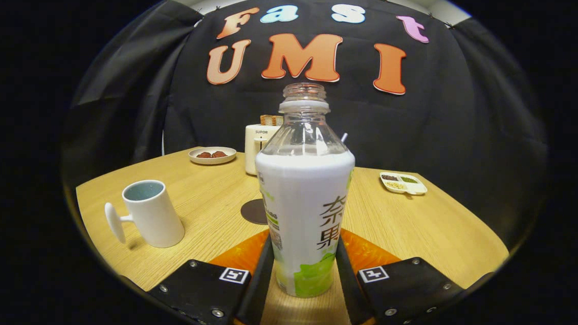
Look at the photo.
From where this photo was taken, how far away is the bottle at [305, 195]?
8.0 centimeters
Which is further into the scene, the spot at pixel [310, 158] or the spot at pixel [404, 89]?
the spot at pixel [404, 89]
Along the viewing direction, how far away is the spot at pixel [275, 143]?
8.9 centimeters
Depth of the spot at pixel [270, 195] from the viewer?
8.8 centimeters
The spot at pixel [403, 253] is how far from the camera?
17.1 centimeters
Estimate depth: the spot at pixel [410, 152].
54.5 centimeters
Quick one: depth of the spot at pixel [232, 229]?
23.4 centimeters
